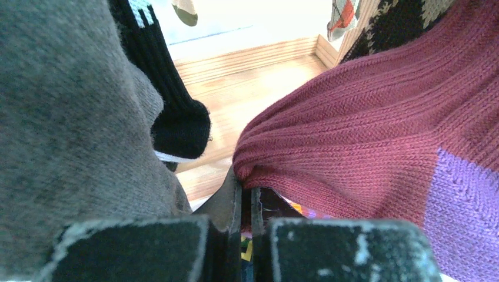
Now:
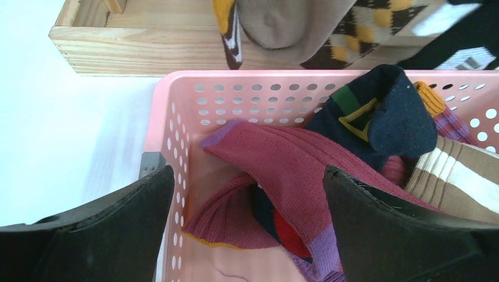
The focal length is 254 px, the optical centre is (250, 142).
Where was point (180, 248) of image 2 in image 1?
out of view
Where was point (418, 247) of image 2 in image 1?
on the gripper
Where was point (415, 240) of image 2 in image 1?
on the gripper
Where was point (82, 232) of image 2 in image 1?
on the gripper
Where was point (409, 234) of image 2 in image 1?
on the gripper
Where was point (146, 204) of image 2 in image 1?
on the gripper
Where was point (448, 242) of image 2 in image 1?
on the gripper
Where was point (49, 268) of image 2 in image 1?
on the gripper
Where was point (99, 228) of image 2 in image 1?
on the gripper
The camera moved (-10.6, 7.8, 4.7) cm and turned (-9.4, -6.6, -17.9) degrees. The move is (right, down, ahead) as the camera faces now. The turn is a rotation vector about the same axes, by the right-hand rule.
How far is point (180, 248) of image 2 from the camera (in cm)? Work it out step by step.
Same point in image 1: out of view, so can't triangulate
Depth by eye: about 18.6 cm
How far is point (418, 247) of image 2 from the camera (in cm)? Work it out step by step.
Same point in image 1: it moves with the camera, so can't triangulate
Depth by eye: about 6.5 cm
